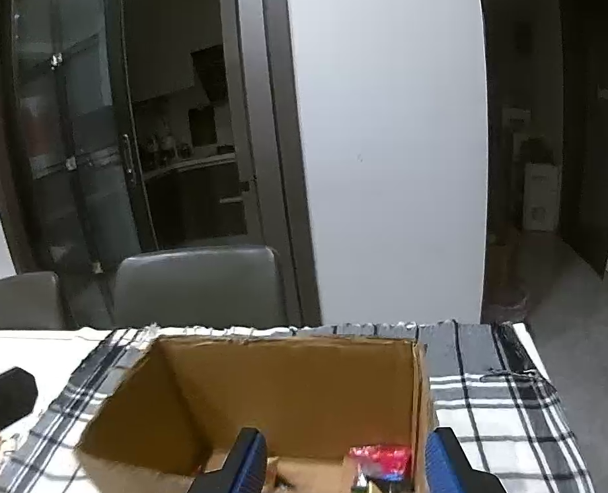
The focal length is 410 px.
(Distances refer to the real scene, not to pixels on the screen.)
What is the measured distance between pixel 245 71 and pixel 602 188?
7.648 feet

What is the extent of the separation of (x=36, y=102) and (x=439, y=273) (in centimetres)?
193.9

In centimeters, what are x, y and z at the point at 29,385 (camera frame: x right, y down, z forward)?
(-10.5, 4.5, 12.2)

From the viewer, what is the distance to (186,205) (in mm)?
3597

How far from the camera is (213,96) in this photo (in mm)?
3613

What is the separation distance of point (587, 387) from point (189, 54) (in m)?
3.793

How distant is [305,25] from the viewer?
46.30 inches

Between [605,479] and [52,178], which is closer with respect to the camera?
[605,479]

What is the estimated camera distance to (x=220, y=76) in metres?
3.484

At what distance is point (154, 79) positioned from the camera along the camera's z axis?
3.464m

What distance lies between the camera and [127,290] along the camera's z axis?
76.8 cm

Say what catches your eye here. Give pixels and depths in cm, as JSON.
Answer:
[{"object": "box", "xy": [274, 395], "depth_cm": 34.2}, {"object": "red packet", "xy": [381, 458], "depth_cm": 32.6}]

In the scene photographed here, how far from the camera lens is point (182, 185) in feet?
11.641

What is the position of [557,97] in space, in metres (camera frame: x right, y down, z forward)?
(1.998, -1.346, 2.738)

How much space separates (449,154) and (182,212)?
9.405 ft

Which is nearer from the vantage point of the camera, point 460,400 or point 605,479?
point 460,400

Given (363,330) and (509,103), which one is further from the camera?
(509,103)

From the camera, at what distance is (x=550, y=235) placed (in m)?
3.004
